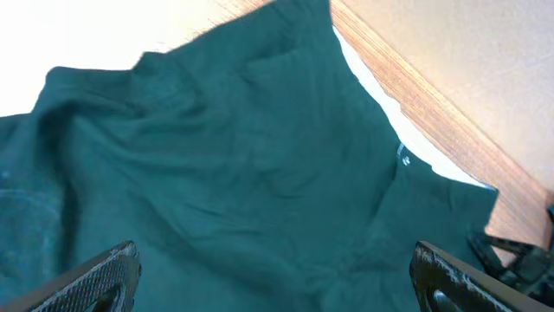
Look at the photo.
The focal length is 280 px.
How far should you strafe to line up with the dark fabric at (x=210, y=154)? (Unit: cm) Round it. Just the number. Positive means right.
-6
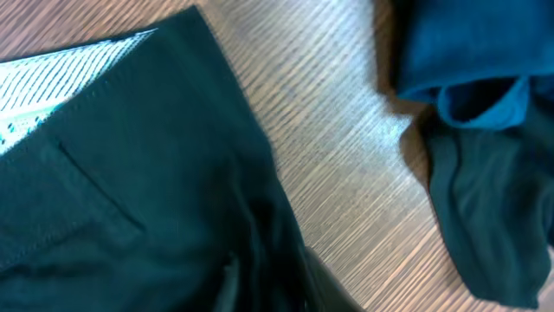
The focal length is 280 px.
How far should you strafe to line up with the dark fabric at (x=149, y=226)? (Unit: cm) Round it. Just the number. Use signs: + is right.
-6
